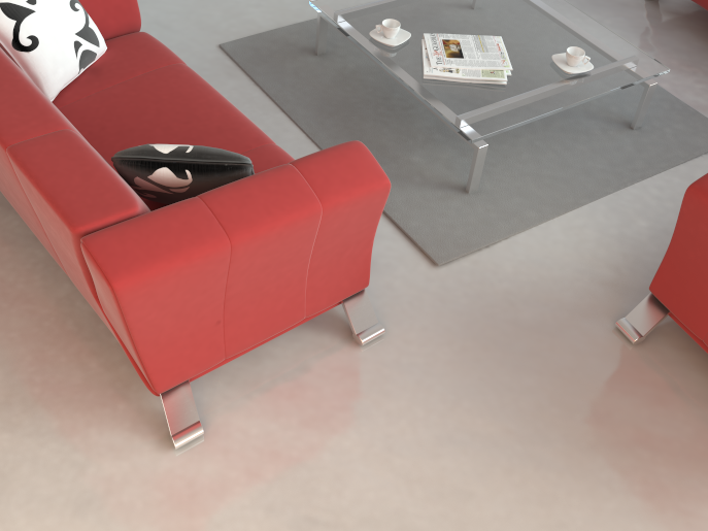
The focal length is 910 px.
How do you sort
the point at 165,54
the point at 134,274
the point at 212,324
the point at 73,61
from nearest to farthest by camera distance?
the point at 134,274, the point at 212,324, the point at 73,61, the point at 165,54

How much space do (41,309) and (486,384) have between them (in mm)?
1500

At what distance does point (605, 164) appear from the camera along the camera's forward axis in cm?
389

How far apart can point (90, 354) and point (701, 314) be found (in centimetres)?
198

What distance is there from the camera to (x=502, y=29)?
4057 millimetres

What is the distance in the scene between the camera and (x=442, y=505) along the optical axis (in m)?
2.64

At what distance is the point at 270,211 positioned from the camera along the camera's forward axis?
8.12 ft

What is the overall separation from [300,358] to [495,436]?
0.67m

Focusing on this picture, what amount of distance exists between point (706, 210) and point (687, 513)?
2.97 ft

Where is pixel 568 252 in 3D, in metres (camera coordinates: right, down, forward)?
(0.81, -0.05, 3.48)

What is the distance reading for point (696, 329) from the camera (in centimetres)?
302

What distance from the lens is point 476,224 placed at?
11.6 ft

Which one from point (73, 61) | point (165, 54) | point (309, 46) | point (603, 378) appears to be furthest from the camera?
point (309, 46)

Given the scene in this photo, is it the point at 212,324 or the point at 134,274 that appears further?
the point at 212,324

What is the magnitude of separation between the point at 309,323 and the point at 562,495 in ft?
3.26

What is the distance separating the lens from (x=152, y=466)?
2647mm

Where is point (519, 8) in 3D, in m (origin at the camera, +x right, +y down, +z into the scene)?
(0.76, -1.17, 4.21)

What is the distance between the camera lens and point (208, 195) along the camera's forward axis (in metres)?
2.45

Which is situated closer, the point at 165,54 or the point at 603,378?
the point at 603,378

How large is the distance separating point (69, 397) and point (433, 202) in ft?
5.17

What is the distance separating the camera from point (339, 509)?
260cm

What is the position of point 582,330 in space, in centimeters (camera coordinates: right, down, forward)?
(80, 23, 319)

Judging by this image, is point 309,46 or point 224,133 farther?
point 309,46
